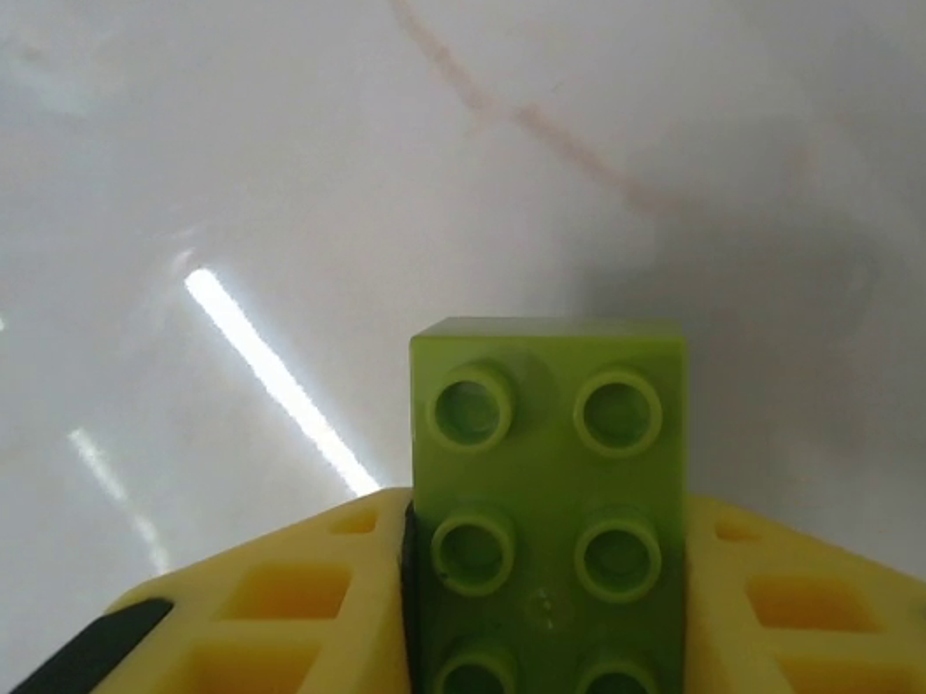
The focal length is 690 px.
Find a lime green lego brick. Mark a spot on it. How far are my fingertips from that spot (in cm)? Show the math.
Where the fingertips would meet: at (548, 526), depth ~ 9.4 cm
Lime green lego brick: at (551, 421), depth ~ 7.5 cm
Ahead = object depth - fingertip depth = 7.5 - 9.4 = -1.9 cm
Right of the fingertips ~ 0.0 cm
Down from the fingertips ~ -1.8 cm
Straight-line distance = sqrt(ahead**2 + right**2 + down**2) = sqrt((-1.9)**2 + 0.0**2 + (-1.8)**2) = 2.6 cm
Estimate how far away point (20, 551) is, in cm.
15.0
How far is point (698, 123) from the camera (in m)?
0.105
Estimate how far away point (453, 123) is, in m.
0.114
